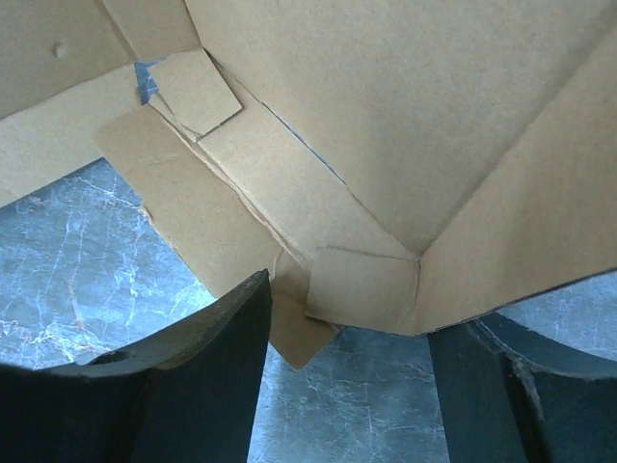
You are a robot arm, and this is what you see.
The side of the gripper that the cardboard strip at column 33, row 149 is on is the left.
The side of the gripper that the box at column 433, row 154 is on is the right.
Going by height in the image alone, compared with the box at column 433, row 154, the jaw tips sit lower.
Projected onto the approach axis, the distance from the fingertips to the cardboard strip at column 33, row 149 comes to 2.0 in.
